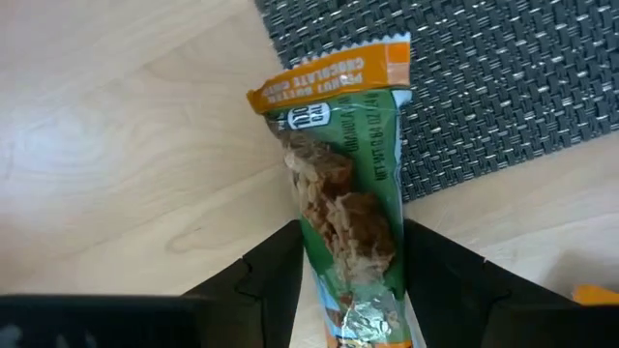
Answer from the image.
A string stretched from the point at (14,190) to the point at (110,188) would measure 1.4 inches.
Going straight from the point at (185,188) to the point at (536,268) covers 5.4 inches.
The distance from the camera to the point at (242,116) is 4.1 inches.
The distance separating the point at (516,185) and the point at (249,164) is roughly 3.7 inches.
